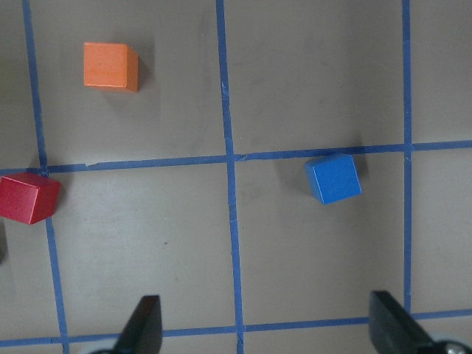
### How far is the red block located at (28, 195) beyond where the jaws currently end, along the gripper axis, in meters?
Approx. 0.248 meters.

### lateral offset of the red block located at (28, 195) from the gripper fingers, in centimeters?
Roughly 26.1 centimeters left.

